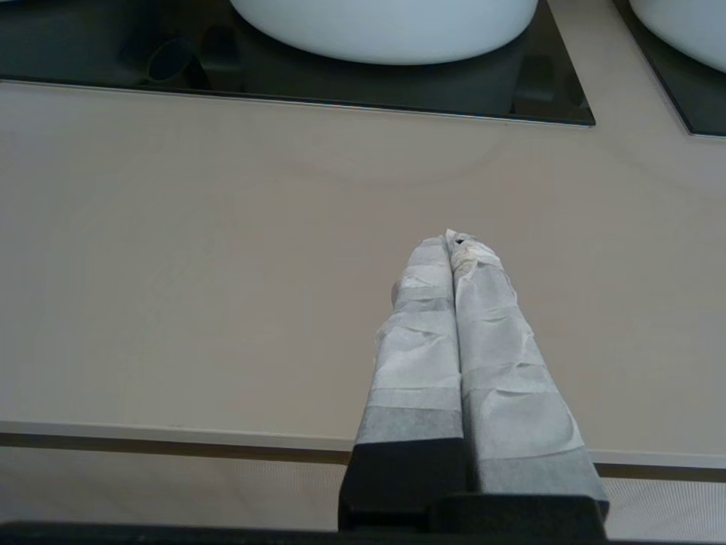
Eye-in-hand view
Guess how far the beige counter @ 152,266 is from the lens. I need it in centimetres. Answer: approximately 29.7cm
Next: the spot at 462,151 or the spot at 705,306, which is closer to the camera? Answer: the spot at 705,306
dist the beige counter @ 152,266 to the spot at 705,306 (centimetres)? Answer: approximately 33.1cm
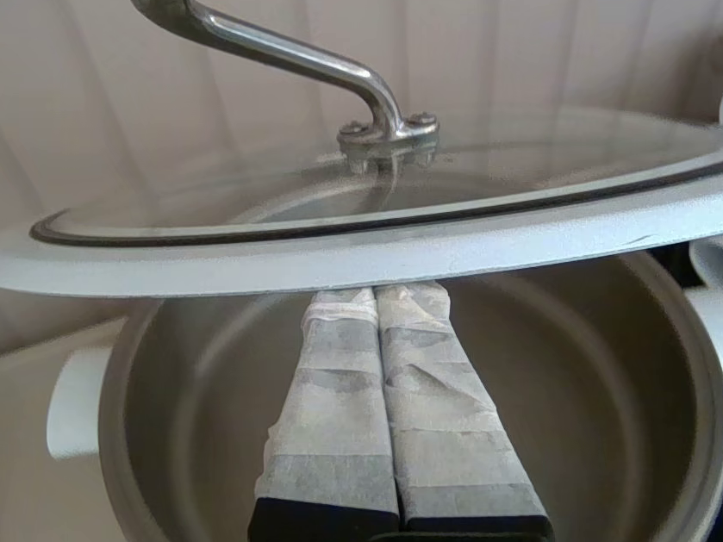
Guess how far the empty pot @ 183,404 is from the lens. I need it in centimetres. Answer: approximately 37.4cm
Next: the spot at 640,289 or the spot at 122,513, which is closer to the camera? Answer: the spot at 122,513
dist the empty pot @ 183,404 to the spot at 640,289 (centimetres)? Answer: approximately 29.0cm
